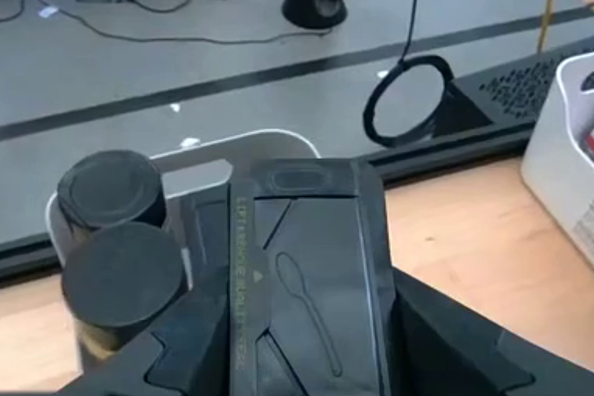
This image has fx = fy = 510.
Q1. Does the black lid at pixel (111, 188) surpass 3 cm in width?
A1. Yes

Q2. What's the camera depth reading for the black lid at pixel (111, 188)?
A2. 21.1 cm

